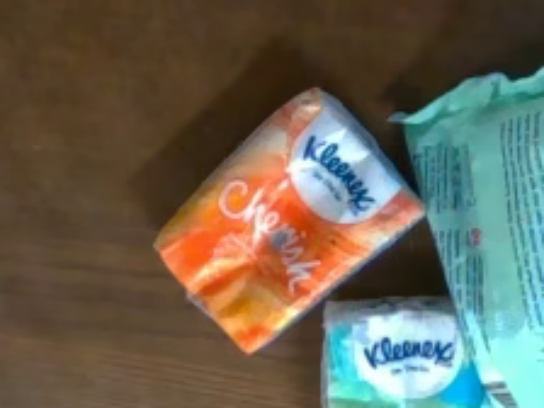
If I push the green wipes pouch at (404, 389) from its left side, will it move toward the centre or away from the centre of the photo? Return JSON.

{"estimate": "away from the centre"}

Suppose the right side of the image were blacked out. Would the green wipes pouch be hidden? Return JSON.

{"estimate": "yes"}

